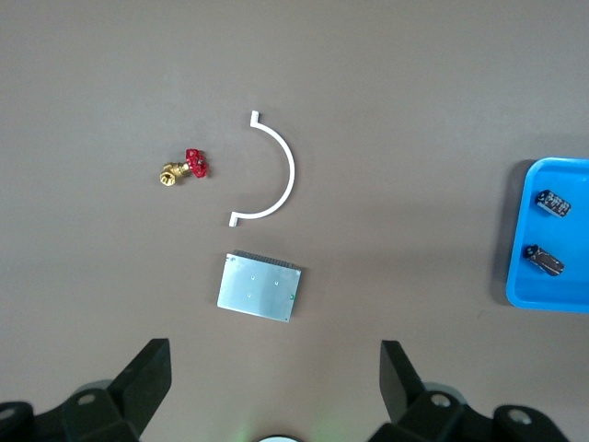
the grey box - width (mm): 131
the red valve depth from viewpoint (mm): 579
